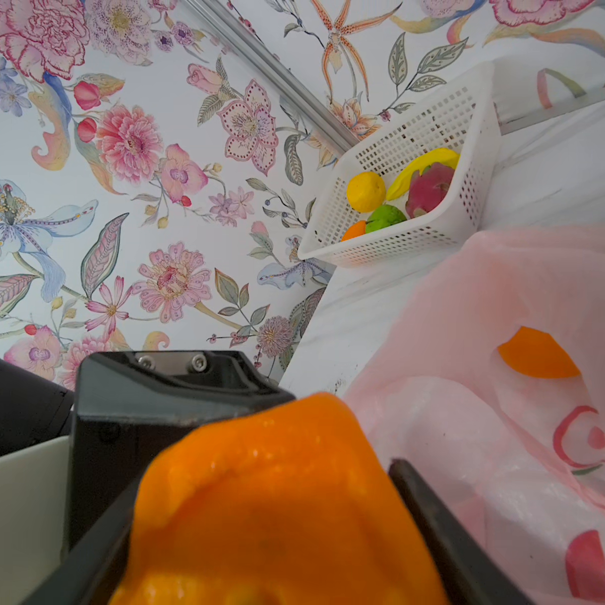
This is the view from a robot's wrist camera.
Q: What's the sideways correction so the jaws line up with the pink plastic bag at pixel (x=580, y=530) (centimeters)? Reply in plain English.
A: Roughly 22.8 centimetres right.
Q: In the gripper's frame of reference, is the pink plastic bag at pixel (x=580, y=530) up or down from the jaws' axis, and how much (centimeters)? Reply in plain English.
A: It's 17.7 centimetres down.
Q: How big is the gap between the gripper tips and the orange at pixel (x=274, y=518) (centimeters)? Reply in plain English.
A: The gap is 2.7 centimetres.
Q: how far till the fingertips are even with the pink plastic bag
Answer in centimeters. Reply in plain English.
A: Something like 9.2 centimetres.
